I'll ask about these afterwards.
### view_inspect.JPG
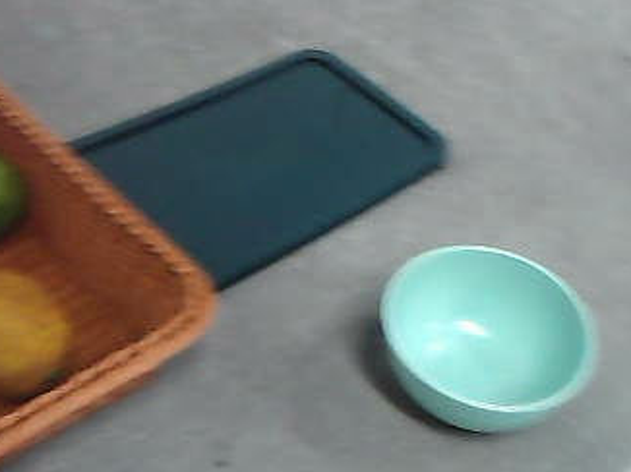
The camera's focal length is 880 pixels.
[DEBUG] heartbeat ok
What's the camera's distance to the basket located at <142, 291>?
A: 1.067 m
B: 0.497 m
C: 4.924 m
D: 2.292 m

B: 0.497 m

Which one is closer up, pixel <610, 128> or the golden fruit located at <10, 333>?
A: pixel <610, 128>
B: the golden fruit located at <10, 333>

B: the golden fruit located at <10, 333>

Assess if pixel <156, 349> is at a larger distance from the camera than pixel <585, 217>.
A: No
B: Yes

A: No

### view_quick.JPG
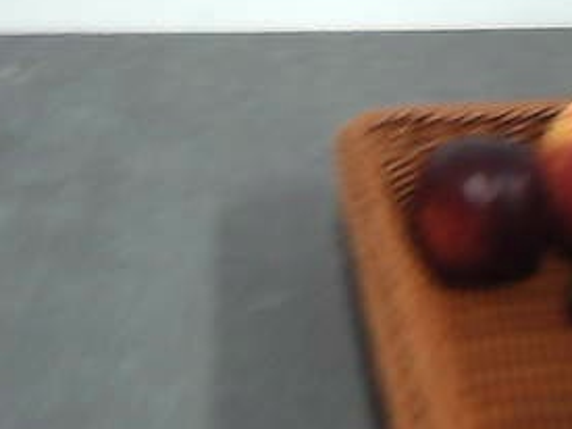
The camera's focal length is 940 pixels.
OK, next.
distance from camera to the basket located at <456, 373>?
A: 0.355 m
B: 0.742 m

A: 0.355 m

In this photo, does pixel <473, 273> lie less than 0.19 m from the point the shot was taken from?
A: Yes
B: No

B: No

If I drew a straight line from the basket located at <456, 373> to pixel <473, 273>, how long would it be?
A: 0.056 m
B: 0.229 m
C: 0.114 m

A: 0.056 m

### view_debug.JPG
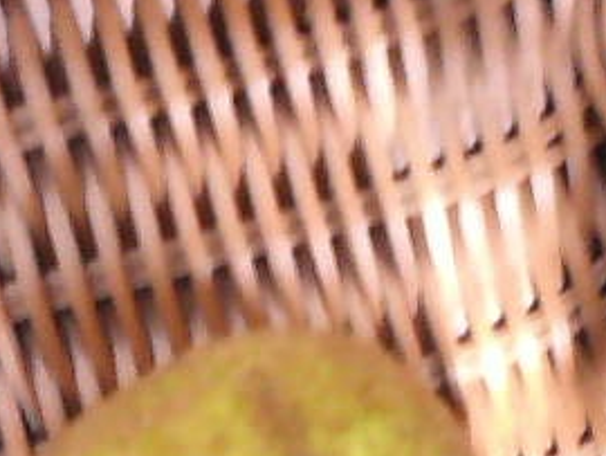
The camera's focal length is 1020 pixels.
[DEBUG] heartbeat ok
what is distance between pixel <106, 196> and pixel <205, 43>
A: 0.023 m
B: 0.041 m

A: 0.023 m

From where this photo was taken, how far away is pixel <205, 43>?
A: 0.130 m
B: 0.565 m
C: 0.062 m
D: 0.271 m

A: 0.130 m

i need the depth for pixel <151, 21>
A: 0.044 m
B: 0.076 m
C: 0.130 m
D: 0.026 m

C: 0.130 m

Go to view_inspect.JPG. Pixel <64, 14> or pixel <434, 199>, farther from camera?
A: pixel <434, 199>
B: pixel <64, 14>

B: pixel <64, 14>

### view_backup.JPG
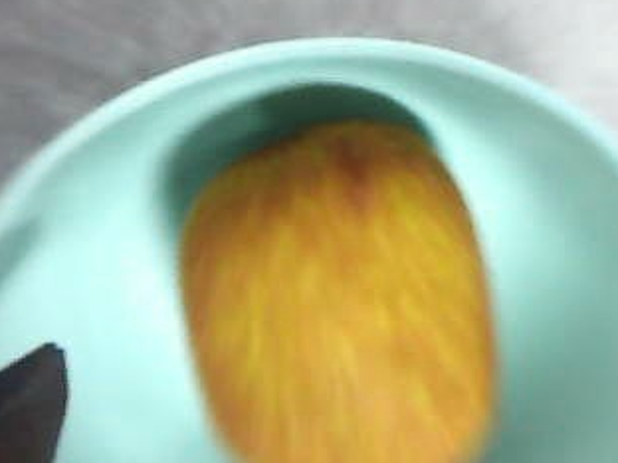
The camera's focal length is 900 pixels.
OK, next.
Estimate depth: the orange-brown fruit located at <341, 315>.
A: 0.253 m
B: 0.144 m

B: 0.144 m

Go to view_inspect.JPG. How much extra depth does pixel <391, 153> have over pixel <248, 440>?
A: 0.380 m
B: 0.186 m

B: 0.186 m

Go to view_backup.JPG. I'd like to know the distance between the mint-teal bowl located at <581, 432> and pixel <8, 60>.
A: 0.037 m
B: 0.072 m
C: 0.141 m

C: 0.141 m

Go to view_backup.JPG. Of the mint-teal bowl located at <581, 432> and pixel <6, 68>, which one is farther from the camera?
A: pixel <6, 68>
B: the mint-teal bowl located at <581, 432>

B: the mint-teal bowl located at <581, 432>

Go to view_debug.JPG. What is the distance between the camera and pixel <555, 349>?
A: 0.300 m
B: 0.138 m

B: 0.138 m

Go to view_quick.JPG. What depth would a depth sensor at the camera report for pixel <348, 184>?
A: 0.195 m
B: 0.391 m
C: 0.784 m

B: 0.391 m

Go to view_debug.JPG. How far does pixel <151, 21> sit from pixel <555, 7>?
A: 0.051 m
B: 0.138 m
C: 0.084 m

A: 0.051 m

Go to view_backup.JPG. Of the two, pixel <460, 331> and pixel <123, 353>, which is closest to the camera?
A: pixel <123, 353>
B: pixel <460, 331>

B: pixel <460, 331>

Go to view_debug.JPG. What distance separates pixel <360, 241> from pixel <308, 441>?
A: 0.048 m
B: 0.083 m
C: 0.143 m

A: 0.048 m

